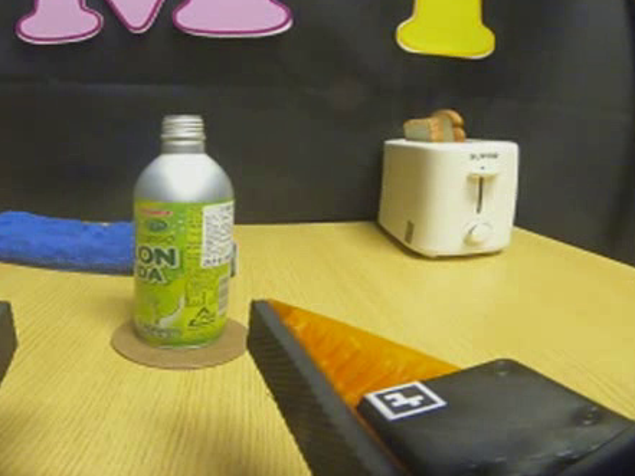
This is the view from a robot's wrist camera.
(1) I'd like to know the distance between the surface at (297, 259) and the coaster at (182, 358). (in mm) Number only.
Solution: 273
(2) Estimate how far from the lens the coaster at (182, 358) is. (in mm) Number only.
Solution: 304
(3) Where along the depth axis is the white toaster at (448, 194), counting from the camera in mm? Number only.
Solution: 532
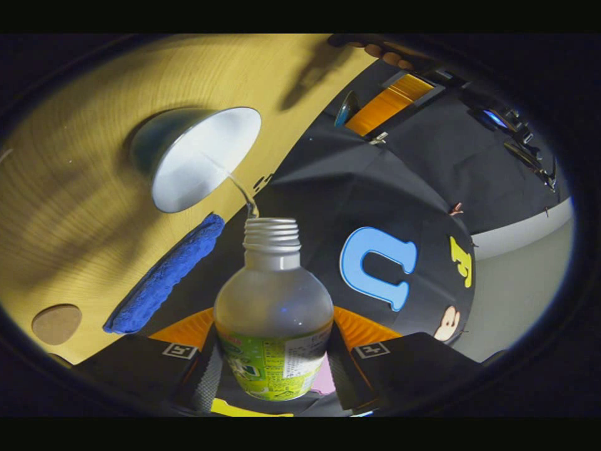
(4) I'd like to know the distance between the surface at (283, 267) and the surface at (189, 227). (in mm) Number only.
Solution: 260
(5) Estimate how far from the lens the green-labelled bottle at (273, 313) is. (in mm) Number only.
Solution: 74
(6) Where along the depth axis is the surface at (387, 154), counting from the camera in mm? Number only.
Solution: 568
